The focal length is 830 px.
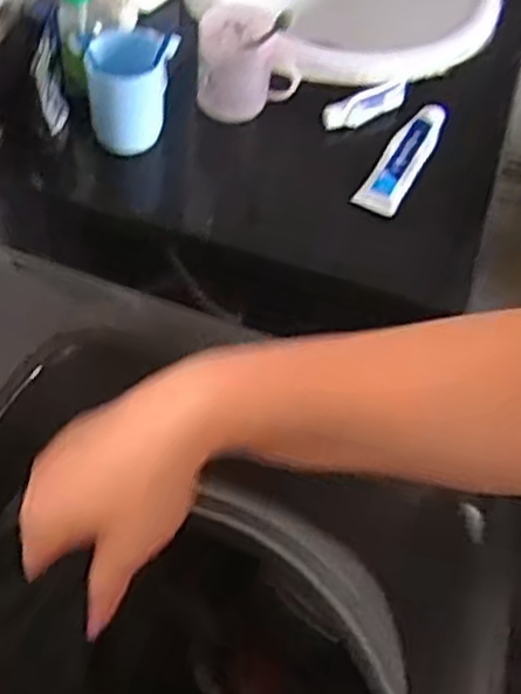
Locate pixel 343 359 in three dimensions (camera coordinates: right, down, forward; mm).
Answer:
(37, 5, 392)

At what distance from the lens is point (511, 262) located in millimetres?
1754

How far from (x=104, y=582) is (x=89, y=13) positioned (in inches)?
28.48

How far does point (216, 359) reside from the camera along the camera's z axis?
37.7 cm

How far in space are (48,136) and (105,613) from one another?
644 mm

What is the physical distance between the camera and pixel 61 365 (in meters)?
0.536

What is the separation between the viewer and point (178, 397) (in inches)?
14.51

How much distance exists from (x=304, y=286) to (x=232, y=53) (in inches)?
10.68

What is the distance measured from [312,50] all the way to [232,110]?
0.447 ft

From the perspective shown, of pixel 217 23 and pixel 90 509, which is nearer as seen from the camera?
pixel 90 509

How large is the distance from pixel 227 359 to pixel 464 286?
1489 mm

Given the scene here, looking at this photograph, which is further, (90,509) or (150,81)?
(150,81)

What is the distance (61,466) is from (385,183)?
2.040ft

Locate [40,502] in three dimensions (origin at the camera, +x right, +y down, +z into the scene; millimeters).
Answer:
(-101, 71, 371)

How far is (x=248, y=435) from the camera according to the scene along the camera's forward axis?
0.375 m

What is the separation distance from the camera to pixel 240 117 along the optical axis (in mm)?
940

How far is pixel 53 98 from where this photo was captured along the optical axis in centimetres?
87.6

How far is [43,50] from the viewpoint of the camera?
848mm

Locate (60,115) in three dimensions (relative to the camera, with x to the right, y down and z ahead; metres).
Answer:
(-0.223, -0.258, 0.886)

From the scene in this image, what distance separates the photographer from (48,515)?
371mm
